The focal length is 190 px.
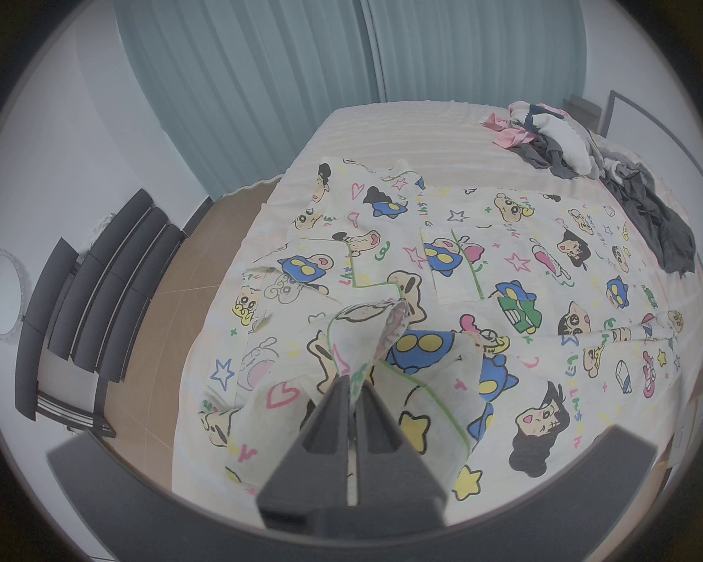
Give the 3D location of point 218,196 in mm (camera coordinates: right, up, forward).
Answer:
(-1321, 840, 1564)

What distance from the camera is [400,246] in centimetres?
17.4

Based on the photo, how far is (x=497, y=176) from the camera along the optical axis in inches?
9.61

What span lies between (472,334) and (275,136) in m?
1.63

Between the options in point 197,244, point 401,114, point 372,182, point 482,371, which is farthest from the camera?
point 197,244

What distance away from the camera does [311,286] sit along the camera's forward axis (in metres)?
0.17

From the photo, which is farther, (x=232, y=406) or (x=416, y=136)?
(x=416, y=136)

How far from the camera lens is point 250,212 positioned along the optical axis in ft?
4.04

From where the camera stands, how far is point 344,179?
0.23 m

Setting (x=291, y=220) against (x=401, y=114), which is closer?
(x=291, y=220)

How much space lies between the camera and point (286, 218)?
27.5cm

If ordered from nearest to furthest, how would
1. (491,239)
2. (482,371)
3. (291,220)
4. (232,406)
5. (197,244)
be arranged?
(482,371), (232,406), (491,239), (291,220), (197,244)

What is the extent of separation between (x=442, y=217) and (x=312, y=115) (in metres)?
1.36

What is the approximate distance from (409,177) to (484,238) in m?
0.14

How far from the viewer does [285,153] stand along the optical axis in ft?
4.13

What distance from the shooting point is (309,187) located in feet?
1.06

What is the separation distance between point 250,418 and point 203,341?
14.4 cm

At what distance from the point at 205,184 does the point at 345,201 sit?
1.98 meters

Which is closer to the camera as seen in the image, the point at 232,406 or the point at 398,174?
the point at 232,406

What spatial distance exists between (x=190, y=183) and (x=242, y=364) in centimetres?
196.2

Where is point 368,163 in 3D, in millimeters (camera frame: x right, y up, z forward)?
(34, 228, 333)

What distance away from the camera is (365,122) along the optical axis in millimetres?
545

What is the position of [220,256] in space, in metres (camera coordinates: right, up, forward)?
(-0.788, 0.146, 1.004)
